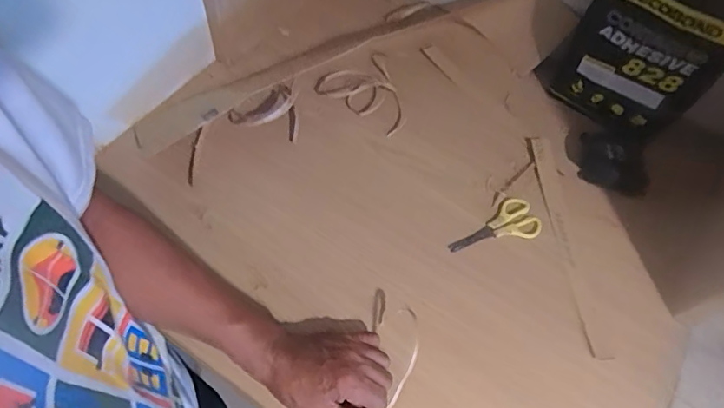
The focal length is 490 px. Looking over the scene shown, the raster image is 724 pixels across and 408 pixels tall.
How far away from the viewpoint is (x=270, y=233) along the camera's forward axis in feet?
1.974

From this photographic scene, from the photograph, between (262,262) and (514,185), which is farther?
(514,185)

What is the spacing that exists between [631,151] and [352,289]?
0.423 meters

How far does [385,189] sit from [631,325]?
33.3 centimetres

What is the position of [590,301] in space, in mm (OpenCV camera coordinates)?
(270, 115, 578)

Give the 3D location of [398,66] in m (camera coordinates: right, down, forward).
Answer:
(0.057, -0.213, 0.757)

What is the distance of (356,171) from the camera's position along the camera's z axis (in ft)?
2.141

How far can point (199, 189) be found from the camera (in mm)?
616

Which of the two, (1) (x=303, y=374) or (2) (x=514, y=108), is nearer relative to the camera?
(1) (x=303, y=374)

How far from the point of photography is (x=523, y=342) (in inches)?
21.84

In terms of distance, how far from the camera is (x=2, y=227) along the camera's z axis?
0.265 metres

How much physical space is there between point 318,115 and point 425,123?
6.22 inches

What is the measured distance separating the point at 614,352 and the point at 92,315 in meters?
0.525

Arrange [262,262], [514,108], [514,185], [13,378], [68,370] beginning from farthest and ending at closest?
[514,108], [514,185], [262,262], [68,370], [13,378]

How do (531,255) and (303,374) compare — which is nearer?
(303,374)

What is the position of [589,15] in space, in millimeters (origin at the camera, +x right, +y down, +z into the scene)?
(298, -248, 642)

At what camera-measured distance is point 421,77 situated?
0.758m

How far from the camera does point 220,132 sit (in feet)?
2.179

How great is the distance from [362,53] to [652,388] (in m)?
0.588

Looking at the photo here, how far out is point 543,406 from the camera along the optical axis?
0.523 m

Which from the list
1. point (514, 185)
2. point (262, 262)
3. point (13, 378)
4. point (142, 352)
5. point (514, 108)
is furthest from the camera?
point (514, 108)

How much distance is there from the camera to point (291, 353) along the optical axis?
468 mm

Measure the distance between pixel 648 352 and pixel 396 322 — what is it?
290 millimetres
